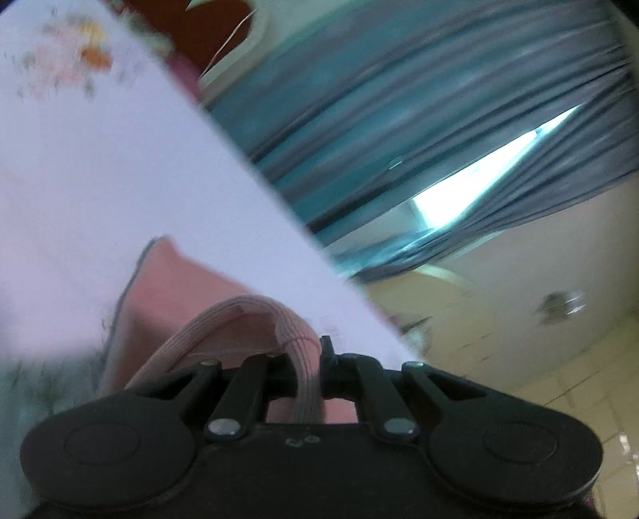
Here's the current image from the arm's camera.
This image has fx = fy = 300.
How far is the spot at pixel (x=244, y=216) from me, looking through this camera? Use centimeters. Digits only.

38.8

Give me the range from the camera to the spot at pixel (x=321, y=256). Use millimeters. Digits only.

551

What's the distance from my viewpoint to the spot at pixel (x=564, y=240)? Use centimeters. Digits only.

135.9

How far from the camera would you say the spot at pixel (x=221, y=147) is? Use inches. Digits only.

16.6

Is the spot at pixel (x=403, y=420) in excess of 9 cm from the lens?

nope

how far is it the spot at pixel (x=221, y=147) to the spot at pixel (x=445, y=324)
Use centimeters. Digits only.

172.0

